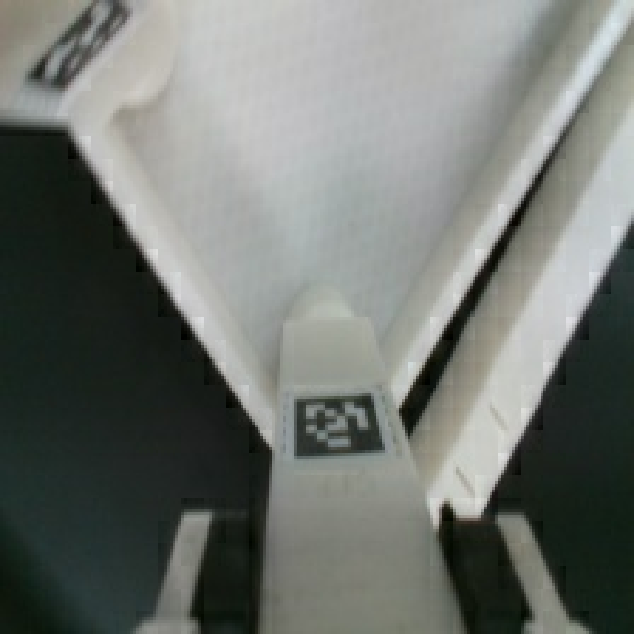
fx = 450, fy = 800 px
Compare the spot at pixel x=4, y=598 with the spot at pixel x=91, y=131: which one is closer to the camera? Use a full sentence.
Answer: Of the spot at pixel x=4, y=598 and the spot at pixel x=91, y=131, the camera is closer to the spot at pixel x=91, y=131.
Find the depth of the spot at pixel x=171, y=83. Use a full sentence.
Answer: In this image, the depth of the spot at pixel x=171, y=83 is roughly 6.9 inches.
How far into the scene is the spot at pixel x=519, y=332, counting from the camera? Use a full sentence.
Answer: The spot at pixel x=519, y=332 has a depth from the camera of 6.9 inches.
how about the spot at pixel x=227, y=162, is it farther than 10 inches from the camera
Answer: nope
Estimate the camera's range to the spot at pixel x=505, y=250. Use a full sentence.
Answer: The spot at pixel x=505, y=250 appears at a camera distance of 7.8 inches.
Estimate the distance from the camera to the spot at pixel x=41, y=335. Use a full sentence.
Answer: The spot at pixel x=41, y=335 lies at roughly 7.1 inches from the camera.
Between the spot at pixel x=171, y=83 and the spot at pixel x=505, y=250, what's the distance? Use a full sentence.
Answer: The straight-line distance between the spot at pixel x=171, y=83 and the spot at pixel x=505, y=250 is 5.7 inches.
